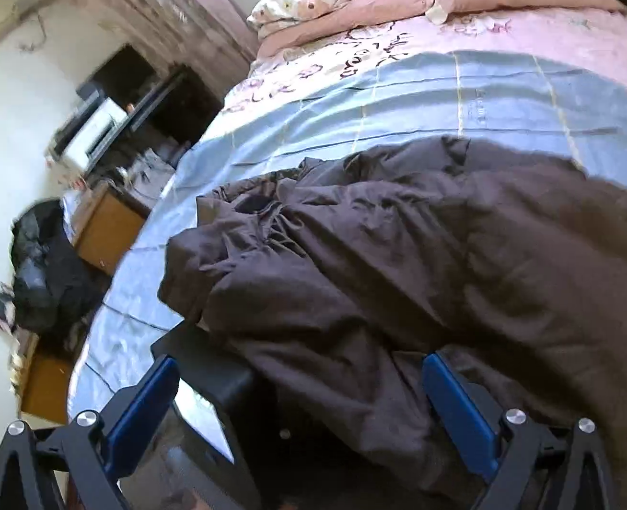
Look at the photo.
Estimate depth: the point at (118,366). Roughly is fine.
Answer:
Maybe 438 mm.
Estimate depth: the point at (139,306). Roughly is fine.
Answer:
Maybe 488 mm.
Estimate depth: the point at (205,47). Roughly is fine.
Answer:
Maybe 1185 mm.
Estimate depth: the point at (377,138). Roughly is fine.
Answer:
Maybe 384 mm.
